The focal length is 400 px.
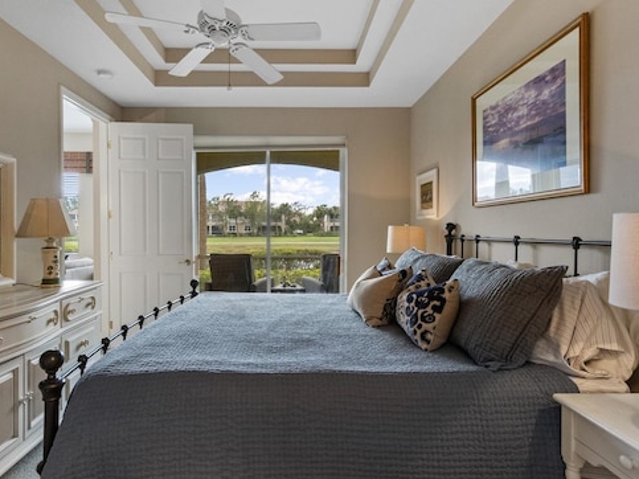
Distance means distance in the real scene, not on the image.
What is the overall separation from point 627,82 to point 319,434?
1.73 m

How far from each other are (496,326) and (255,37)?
1.91 metres

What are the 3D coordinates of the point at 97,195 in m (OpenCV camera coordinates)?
(-2.26, -0.45, 3.95)

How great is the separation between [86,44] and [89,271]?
8.16ft

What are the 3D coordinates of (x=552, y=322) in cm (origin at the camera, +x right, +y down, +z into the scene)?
(84, 30, 154)

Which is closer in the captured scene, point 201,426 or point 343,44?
point 201,426

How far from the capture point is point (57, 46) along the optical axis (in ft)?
8.93

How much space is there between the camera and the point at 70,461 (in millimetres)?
1161

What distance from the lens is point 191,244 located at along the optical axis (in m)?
4.09

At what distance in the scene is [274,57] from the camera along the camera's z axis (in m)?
3.55

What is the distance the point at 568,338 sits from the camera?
1.49 m

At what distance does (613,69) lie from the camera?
67.0 inches

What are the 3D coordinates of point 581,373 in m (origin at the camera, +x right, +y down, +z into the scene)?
(0.88, 0.45, 1.44)

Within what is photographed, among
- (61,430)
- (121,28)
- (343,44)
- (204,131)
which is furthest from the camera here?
(204,131)

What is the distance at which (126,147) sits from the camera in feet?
13.0

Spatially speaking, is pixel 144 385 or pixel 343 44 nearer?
pixel 144 385

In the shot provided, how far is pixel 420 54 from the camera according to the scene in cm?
310

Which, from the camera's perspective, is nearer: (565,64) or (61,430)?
(61,430)

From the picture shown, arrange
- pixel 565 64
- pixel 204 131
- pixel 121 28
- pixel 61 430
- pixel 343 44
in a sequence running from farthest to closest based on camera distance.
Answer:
pixel 204 131
pixel 343 44
pixel 121 28
pixel 565 64
pixel 61 430

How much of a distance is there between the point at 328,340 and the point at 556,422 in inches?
33.1

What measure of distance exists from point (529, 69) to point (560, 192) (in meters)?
0.72

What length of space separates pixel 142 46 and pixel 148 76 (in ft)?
1.11

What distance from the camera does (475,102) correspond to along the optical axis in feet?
9.34
